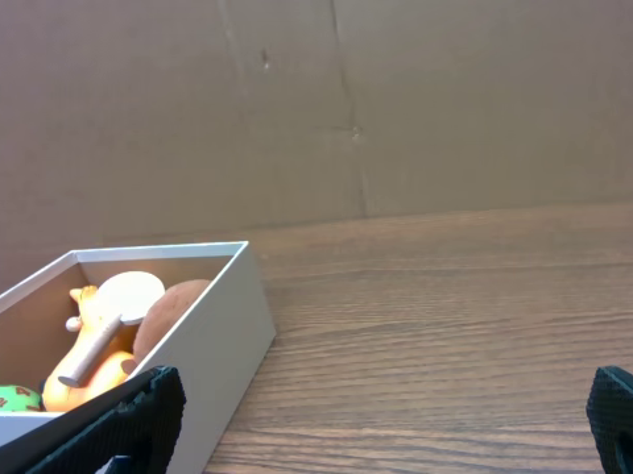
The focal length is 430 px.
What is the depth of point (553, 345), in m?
0.36
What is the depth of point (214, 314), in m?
0.32
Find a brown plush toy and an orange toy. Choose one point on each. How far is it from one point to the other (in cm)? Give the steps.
Brown plush toy: pixel (182, 294), depth ~ 33.2 cm
Orange toy: pixel (112, 366), depth ~ 32.1 cm
Offset in the image plane ~ 7.2 cm
Depth offset = 33.2 - 32.1 = 1.1 cm
Total distance = sqrt(offset in the image plane**2 + depth offset**2) = sqrt(7.2**2 + 1.1**2) = 7.3 cm
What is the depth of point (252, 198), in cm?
64.5
